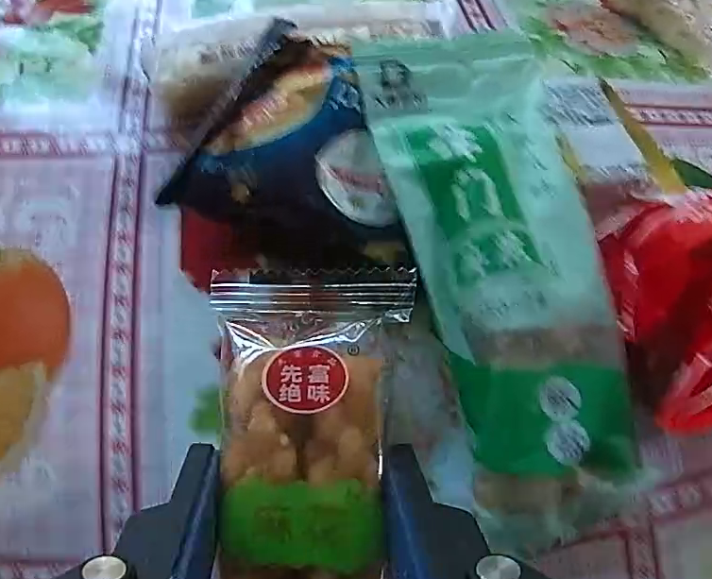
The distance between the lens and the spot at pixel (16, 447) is 11.5 cm.
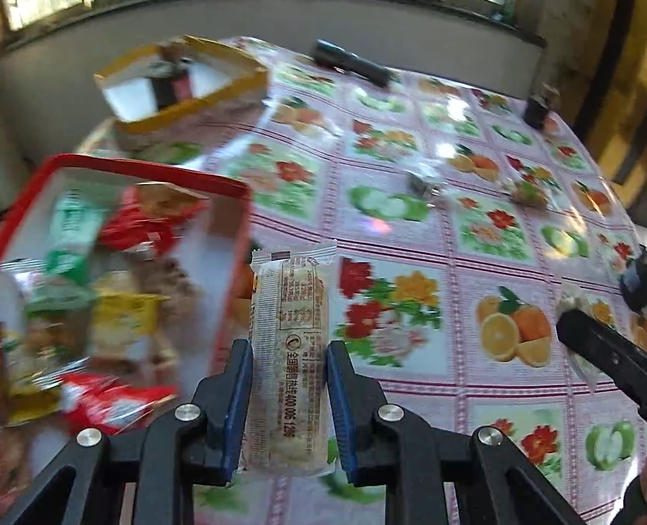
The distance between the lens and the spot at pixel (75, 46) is 94.9 cm.
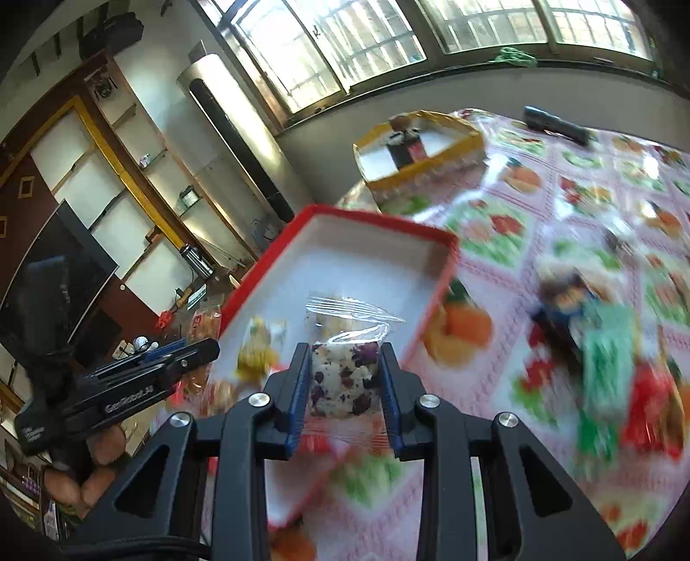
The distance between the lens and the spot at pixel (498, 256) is 23.1 cm.
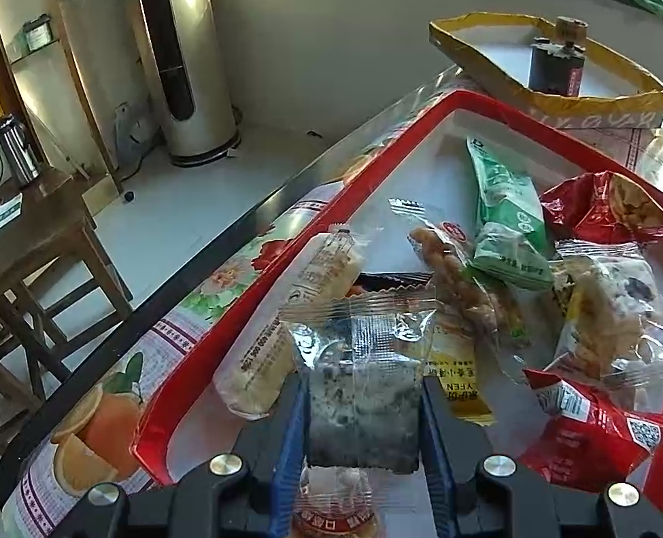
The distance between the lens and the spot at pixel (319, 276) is 17.1 cm.
